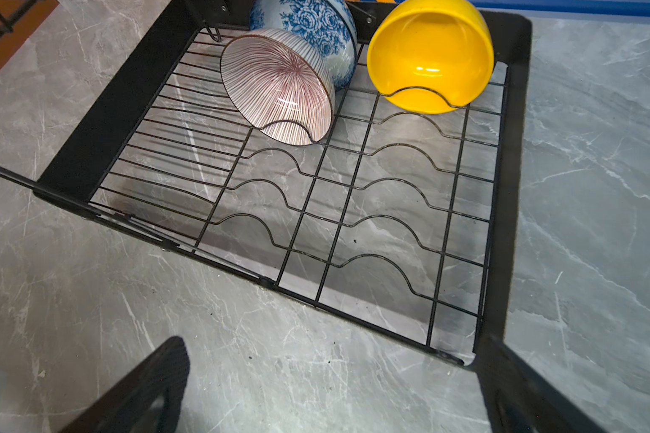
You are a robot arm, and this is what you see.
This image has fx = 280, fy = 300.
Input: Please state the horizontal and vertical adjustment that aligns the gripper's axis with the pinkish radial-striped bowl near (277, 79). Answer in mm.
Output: Go 60 millimetres to the left and 48 millimetres up.
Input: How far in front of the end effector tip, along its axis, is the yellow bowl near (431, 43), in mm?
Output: 246 millimetres in the pointing direction.
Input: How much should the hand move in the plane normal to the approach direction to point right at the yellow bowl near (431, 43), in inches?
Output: To line the gripper up with the yellow bowl near (431, 43) in its own frame, it should move 3.8 inches to the right and 3.2 inches up.
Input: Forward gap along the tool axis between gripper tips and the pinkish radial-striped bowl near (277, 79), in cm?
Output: I'd say 26.2 centimetres.
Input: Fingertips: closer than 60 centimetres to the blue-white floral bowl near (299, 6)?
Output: Yes.
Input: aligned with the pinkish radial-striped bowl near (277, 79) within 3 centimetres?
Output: No.
